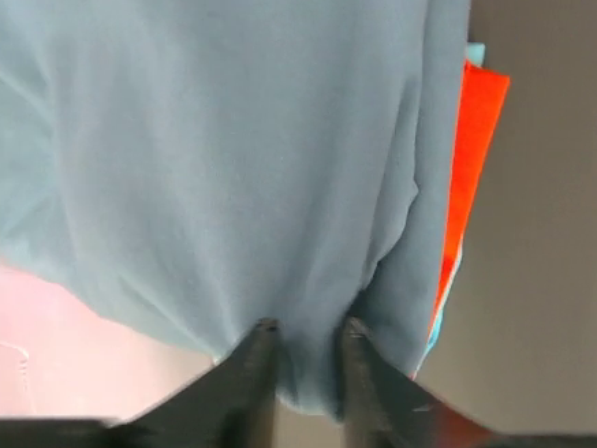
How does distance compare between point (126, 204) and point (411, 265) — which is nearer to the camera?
point (411, 265)

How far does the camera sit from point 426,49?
0.142 m

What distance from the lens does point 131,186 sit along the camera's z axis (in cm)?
17.9

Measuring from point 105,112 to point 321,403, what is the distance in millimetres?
122

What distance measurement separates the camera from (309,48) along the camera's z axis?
14.5cm

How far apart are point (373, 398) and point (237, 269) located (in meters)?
0.072

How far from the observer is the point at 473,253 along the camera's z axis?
0.929 feet

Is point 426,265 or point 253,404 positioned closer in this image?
point 253,404

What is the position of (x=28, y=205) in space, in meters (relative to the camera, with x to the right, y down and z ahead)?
(-0.143, -0.009, 0.283)

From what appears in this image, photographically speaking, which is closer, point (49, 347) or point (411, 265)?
point (411, 265)

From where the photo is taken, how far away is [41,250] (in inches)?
11.32

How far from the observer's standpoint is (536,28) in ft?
0.807

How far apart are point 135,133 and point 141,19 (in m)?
0.035

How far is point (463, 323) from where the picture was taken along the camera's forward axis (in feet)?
0.967

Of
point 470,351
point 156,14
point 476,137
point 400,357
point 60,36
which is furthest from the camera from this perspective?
point 470,351

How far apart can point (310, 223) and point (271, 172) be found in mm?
18

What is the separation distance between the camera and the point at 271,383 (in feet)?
0.412

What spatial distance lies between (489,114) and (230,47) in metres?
0.141

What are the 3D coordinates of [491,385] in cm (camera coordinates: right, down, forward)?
(11.0, 9.2, 29.6)

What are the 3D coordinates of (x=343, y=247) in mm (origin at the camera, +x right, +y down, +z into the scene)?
(12, 6, 138)

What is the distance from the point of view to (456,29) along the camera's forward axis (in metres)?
0.145

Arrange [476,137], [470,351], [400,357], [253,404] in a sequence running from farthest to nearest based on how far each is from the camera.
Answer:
[470,351], [476,137], [400,357], [253,404]
